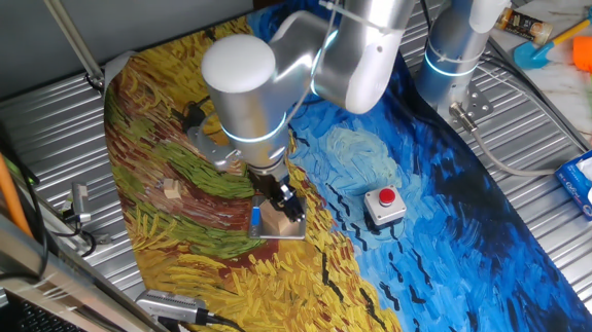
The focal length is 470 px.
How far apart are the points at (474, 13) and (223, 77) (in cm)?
56.1
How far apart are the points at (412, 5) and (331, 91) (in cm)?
15.5
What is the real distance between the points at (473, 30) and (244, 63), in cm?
57.5
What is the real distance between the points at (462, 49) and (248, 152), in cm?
54.9
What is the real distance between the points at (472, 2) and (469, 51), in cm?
14.1
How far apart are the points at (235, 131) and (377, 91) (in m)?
0.209
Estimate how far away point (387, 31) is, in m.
0.618
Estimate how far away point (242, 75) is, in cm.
57.9
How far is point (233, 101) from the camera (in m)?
0.617
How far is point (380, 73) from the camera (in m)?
0.641
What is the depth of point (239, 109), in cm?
63.2
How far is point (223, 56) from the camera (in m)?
0.571
